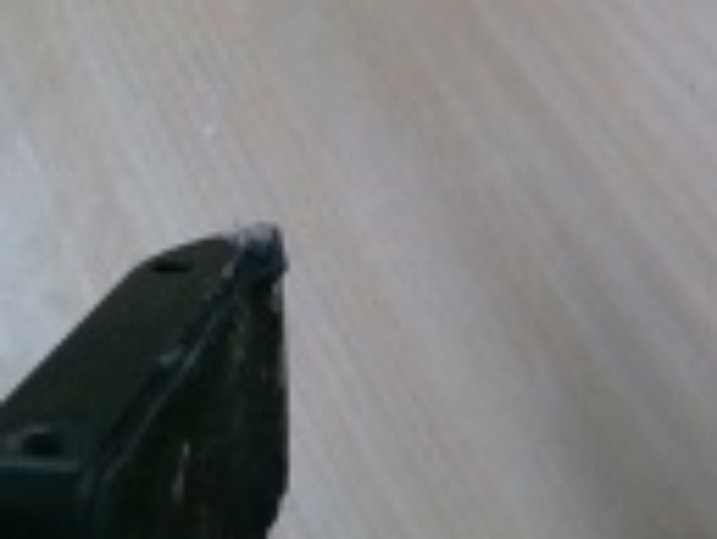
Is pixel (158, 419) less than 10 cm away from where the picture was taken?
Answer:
Yes.
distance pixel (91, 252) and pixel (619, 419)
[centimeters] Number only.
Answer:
8.7
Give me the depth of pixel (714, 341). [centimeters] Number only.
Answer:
17.1
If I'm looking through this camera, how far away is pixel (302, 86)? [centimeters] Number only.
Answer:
19.7
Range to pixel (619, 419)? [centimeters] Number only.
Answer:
17.2
